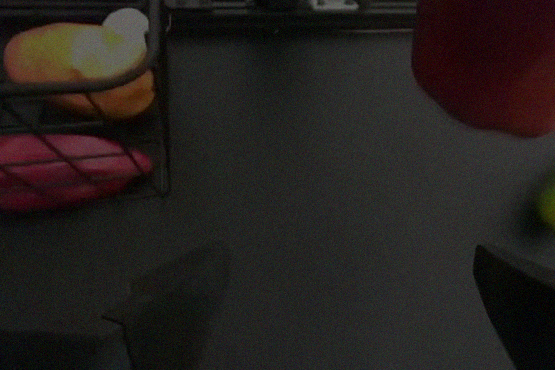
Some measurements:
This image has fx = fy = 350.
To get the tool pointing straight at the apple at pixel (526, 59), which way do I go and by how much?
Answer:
right: 4.0 centimetres and up: 5.7 centimetres
